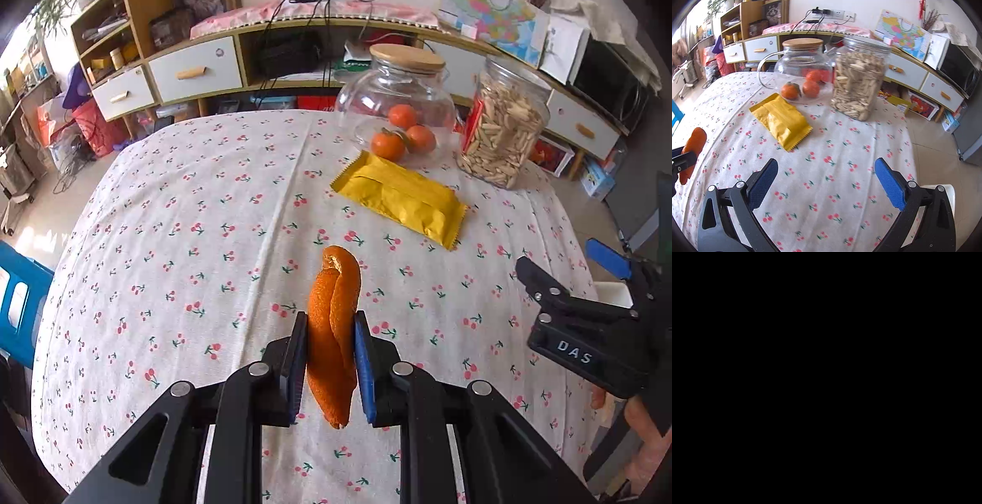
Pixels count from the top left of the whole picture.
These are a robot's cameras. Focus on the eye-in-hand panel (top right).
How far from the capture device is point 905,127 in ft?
0.811

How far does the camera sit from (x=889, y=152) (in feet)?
0.637

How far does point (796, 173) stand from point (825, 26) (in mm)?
790

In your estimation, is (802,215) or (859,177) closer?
(802,215)

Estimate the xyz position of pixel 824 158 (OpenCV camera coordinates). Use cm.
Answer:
(-0.5, 5.0, 18.1)

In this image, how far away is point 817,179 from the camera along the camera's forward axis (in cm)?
15.9

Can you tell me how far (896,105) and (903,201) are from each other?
791 mm

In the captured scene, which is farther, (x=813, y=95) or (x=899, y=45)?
(x=899, y=45)

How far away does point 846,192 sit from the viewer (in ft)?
0.488

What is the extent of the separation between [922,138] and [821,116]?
796 millimetres

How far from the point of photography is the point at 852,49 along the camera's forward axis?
0.156m

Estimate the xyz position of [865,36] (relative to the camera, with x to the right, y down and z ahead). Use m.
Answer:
(0.227, -0.530, 0.526)

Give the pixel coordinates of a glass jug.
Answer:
(800,68)

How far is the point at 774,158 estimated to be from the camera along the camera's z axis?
17.4cm

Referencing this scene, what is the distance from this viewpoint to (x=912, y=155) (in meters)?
0.199

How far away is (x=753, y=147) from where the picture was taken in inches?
7.11

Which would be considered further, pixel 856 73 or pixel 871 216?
pixel 856 73

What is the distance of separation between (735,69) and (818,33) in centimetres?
105.9
